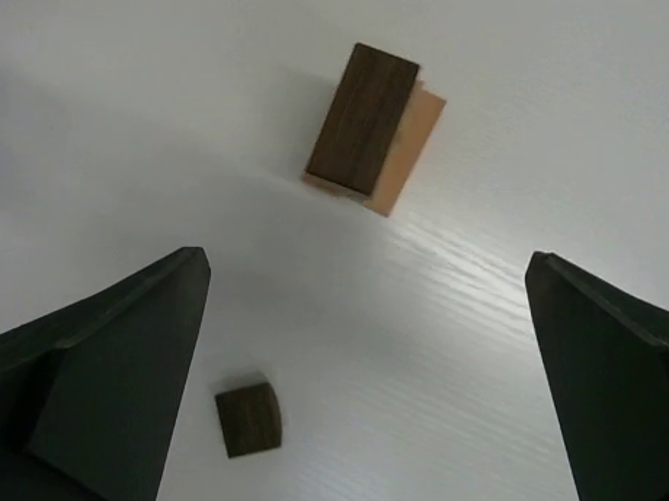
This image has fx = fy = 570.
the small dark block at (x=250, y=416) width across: 31mm
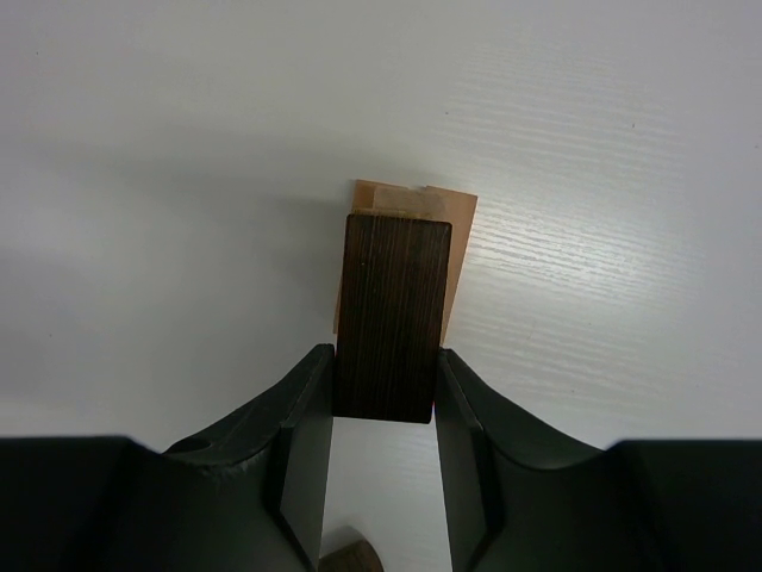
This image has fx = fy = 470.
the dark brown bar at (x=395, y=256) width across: 28mm
